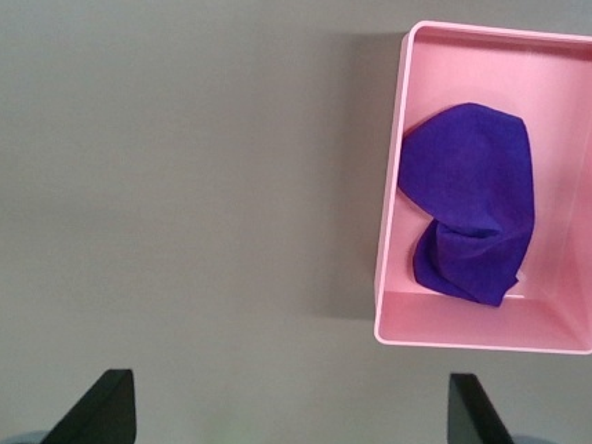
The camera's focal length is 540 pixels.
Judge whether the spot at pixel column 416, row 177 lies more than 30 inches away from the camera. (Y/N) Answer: N.
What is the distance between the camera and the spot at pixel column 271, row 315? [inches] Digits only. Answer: 26.1
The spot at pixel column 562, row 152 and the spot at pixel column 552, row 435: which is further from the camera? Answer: spot at pixel column 552, row 435
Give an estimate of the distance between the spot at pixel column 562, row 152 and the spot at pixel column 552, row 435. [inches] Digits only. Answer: 15.4
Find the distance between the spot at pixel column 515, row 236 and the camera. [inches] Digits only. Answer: 22.6
